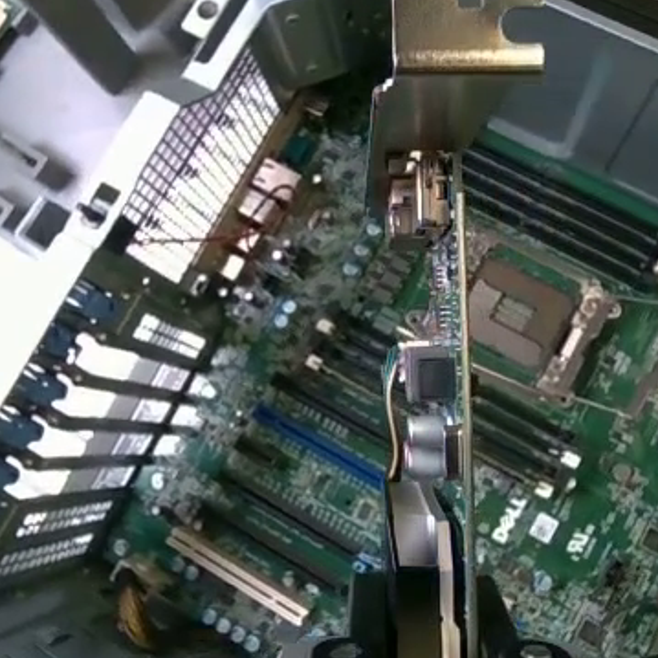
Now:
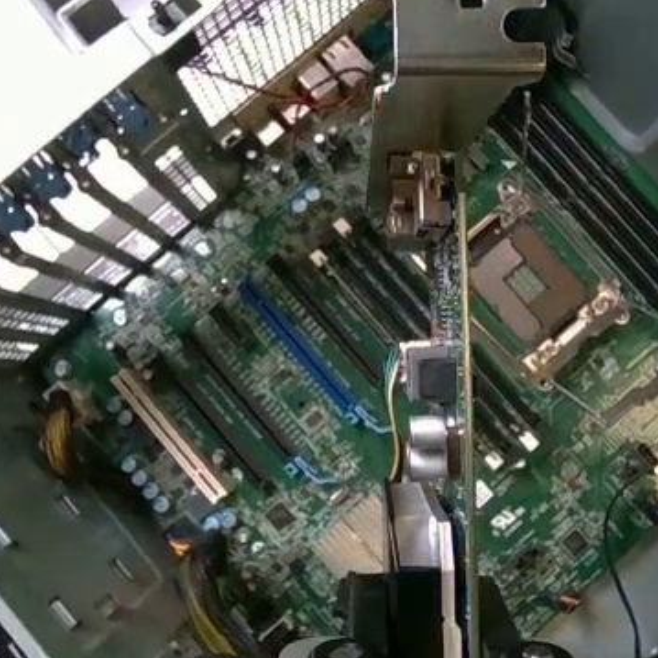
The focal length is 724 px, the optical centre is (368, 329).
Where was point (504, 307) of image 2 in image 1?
[501, 342]
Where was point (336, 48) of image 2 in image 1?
[263, 172]
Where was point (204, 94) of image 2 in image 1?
[159, 258]
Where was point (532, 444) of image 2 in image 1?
[575, 461]
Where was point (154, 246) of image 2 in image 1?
[166, 406]
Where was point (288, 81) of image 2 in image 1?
[232, 216]
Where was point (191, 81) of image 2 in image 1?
[142, 253]
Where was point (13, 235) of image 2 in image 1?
[31, 446]
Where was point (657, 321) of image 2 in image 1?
[646, 304]
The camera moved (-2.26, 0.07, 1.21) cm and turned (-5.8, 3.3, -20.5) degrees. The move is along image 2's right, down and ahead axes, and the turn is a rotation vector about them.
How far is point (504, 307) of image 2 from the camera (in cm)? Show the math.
In image 1: (501, 342)
Lens distortion: small
Without the rotation = (501, 342) rotated by (5.8, -3.3, 20.5) degrees = (459, 308)
Shift in x = 459 − 504 = -45 px
Pixels from centre = 459 − 368 = 91 px
Depth = (focal length × move right − pixels from centre × move ahead) / shift = (724 × (-2.26) − 91 × 1.21) / (-45) = (-1636.24 − 110.11) / (-45) = -1746.35 / (-45) = 38.8 cm
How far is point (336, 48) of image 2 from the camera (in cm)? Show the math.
In image 1: (263, 172)
Lens distortion: small
Without the rotation = (263, 172) rotated by (5.8, -3.3, 20.5) degrees = (295, 57)
Shift in x = 295 − 336 = -41 px
Pixels from centre = 295 − 368 = -73 px
Depth = (focal length × move right − pixels from centre × move ahead) / shift = (724 × (-2.26) − (-73) × 1.21) / (-41) = (-1636.24 − (-88.33)) / (-41) = -1547.91 / (-41) = 37.8 cm
